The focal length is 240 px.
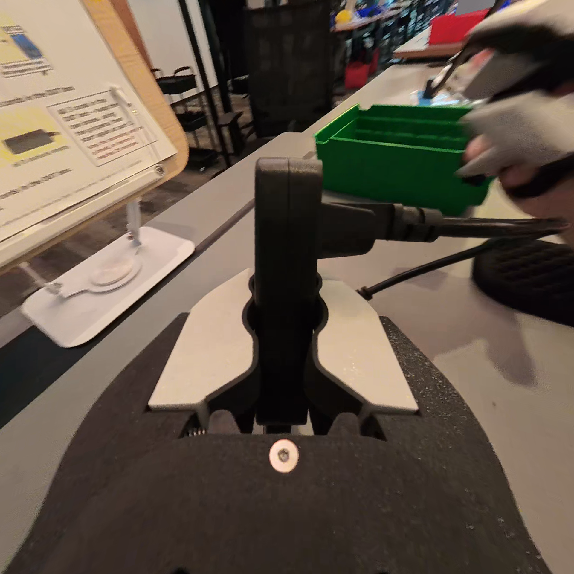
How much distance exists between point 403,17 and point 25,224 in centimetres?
682.8

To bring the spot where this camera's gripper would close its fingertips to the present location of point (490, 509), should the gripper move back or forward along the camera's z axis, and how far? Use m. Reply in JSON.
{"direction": "back", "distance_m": 0.098}

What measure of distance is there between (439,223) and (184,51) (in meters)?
5.699

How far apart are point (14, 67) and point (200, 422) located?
35.5cm

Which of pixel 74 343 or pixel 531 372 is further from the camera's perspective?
pixel 74 343

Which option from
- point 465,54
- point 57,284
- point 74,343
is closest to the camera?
point 74,343

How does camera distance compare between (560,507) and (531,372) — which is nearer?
(560,507)

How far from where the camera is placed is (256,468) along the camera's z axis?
4.7 cm

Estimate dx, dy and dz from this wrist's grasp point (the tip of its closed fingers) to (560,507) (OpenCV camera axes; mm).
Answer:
(199, 168, 30)

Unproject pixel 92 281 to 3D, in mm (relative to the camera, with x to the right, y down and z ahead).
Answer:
(-296, -8, 367)

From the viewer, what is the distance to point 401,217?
104mm

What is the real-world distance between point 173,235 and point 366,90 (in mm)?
1195

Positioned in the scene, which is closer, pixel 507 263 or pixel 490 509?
pixel 490 509

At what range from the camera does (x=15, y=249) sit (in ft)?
0.696

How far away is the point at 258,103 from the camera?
4.572 feet

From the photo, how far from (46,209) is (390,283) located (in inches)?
13.35

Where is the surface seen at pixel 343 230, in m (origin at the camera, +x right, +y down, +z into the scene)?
(0.024, -0.024, 0.102)

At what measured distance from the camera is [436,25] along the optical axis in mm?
1334

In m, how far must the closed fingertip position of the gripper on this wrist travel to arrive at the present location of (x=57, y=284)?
0.391

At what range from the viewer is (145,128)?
0.297 m

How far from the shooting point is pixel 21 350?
311 millimetres

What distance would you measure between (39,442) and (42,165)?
270 mm

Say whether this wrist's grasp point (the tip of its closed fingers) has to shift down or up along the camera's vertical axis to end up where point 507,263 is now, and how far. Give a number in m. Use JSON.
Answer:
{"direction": "up", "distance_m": 0.021}

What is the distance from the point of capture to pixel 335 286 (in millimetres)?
111

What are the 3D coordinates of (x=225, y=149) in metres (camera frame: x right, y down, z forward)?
(-0.476, -1.065, 1.866)

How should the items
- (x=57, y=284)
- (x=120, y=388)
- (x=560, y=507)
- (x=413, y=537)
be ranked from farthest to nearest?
(x=57, y=284) > (x=560, y=507) > (x=120, y=388) > (x=413, y=537)

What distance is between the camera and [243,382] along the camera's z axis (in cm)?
6.8
